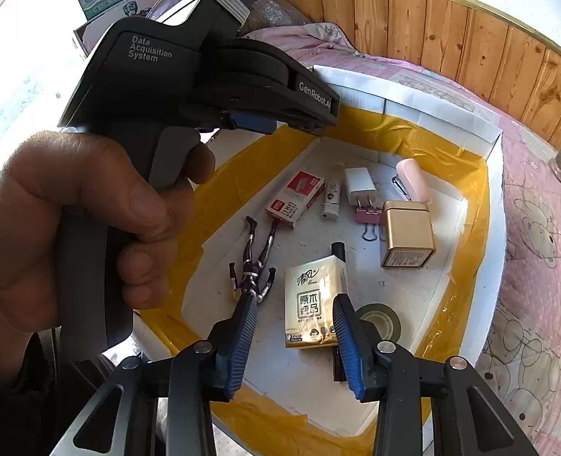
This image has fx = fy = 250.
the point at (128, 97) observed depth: 6 cm
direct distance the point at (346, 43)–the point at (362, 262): 59 cm
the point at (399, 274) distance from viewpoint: 22 cm
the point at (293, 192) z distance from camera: 28 cm
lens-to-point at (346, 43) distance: 50 cm
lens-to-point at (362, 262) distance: 24 cm
